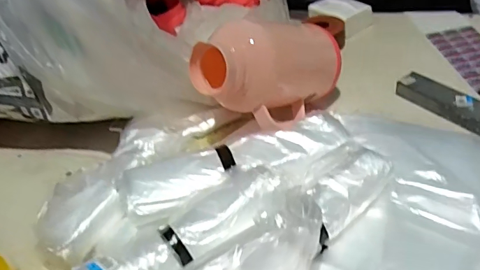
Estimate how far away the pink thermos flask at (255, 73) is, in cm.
66.0
